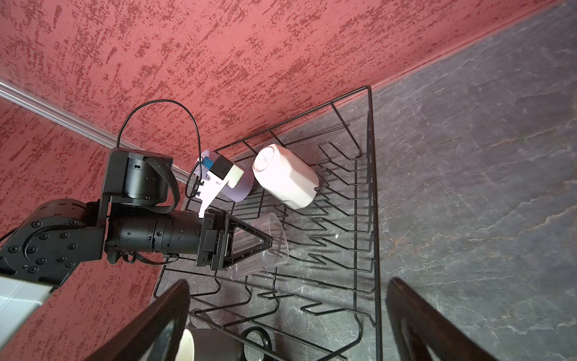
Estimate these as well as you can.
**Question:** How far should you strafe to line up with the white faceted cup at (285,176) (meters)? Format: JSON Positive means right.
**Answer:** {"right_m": 0.004}

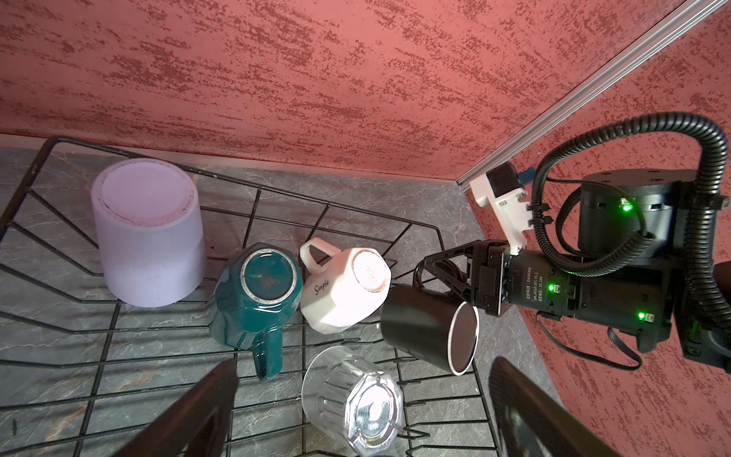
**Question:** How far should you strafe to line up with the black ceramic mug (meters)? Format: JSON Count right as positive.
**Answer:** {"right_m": 0.071}

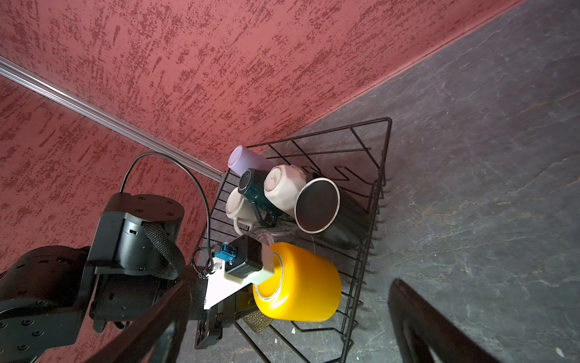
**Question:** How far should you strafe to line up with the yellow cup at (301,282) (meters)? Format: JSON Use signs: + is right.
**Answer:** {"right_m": 0.019}

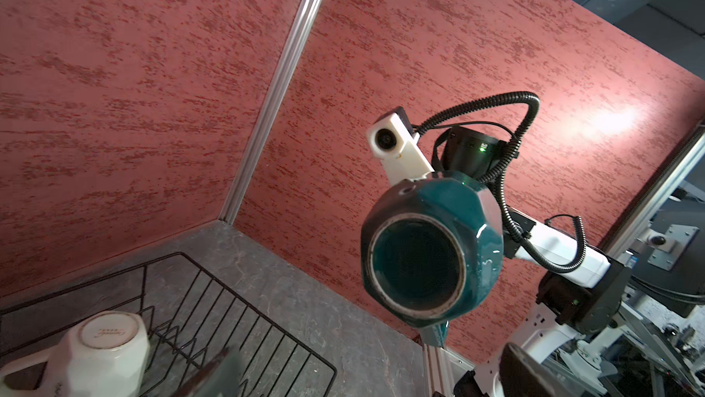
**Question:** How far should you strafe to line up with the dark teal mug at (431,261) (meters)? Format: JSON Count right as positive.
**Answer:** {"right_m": 0.030}

